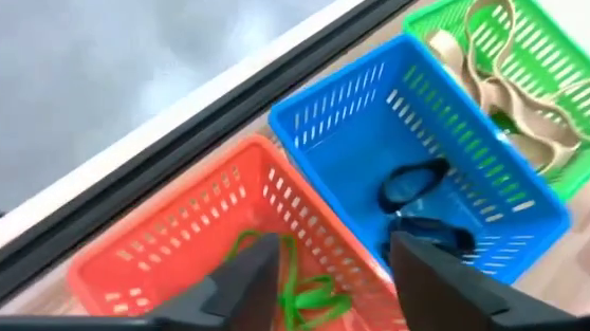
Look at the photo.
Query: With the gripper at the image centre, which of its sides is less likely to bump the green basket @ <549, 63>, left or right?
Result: Left.
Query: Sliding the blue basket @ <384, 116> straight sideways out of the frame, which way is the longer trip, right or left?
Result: Left.
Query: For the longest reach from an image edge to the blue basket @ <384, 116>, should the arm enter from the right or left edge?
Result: Left.
